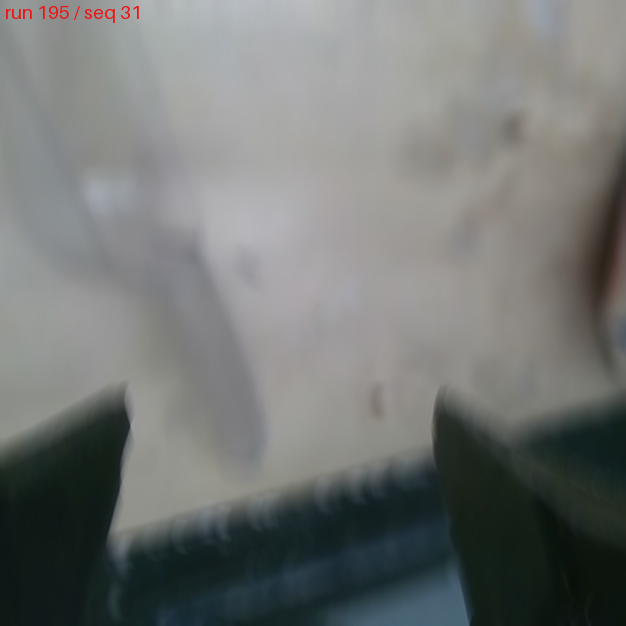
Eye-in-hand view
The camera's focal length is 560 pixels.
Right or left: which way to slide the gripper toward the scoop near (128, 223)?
Left
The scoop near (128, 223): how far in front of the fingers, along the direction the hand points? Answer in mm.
87 mm
